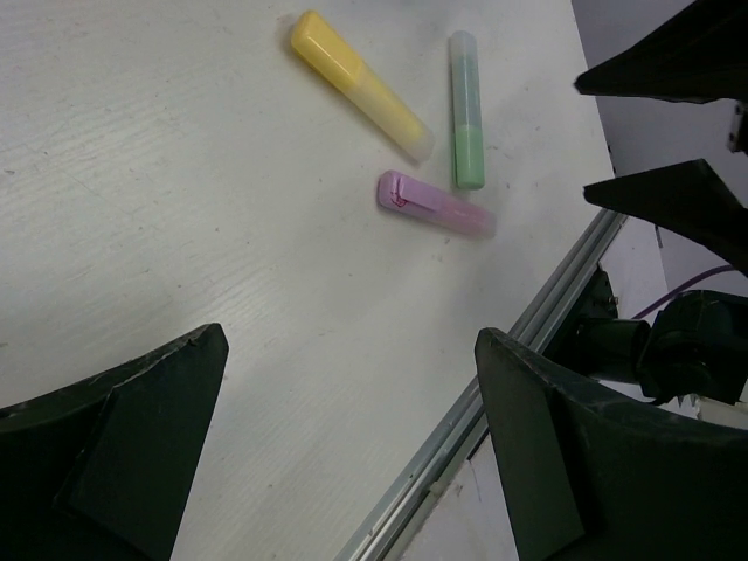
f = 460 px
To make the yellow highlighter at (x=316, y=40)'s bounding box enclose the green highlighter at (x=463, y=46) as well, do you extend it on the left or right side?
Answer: right
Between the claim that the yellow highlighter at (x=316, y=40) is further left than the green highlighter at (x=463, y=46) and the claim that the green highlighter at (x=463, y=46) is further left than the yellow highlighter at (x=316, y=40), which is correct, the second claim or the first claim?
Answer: the first claim
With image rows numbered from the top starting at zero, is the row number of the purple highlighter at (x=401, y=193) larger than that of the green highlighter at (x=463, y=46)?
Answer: yes
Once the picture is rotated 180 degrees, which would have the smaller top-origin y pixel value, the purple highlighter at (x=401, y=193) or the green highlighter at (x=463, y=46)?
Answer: the purple highlighter
